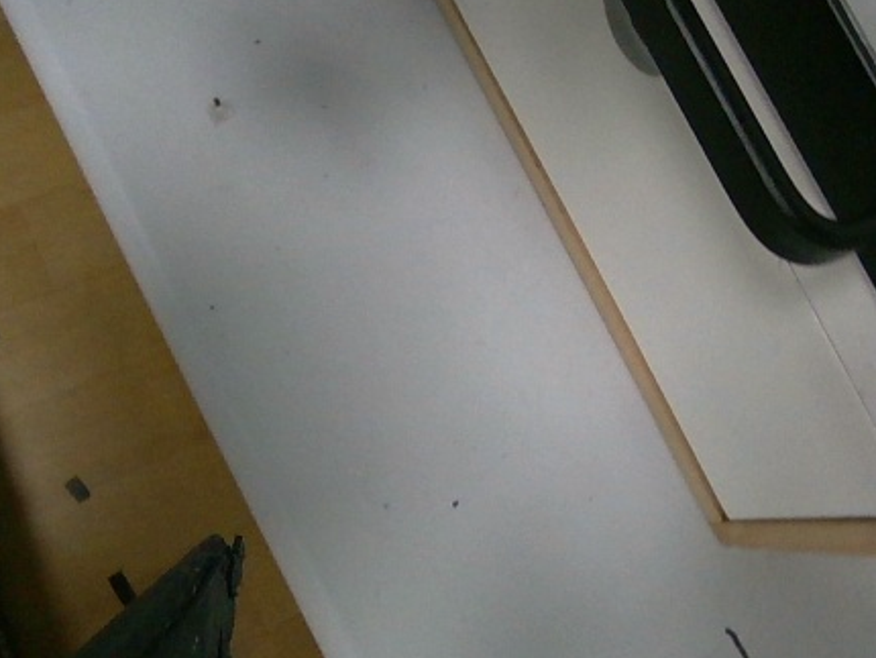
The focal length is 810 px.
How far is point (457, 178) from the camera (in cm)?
33.6
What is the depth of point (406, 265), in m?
0.323
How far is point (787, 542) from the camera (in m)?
0.285
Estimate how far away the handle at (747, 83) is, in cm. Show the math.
Actual span ≈ 3.9 cm
Endpoints: (688, 118), (848, 25)
Span in pixels = √((848 − 688)² + (118 − 25)²) = 185 px
Depth = focal length × actual span ÷ span in pixels = 810 × 3.9 ÷ 185 = 17.1 cm
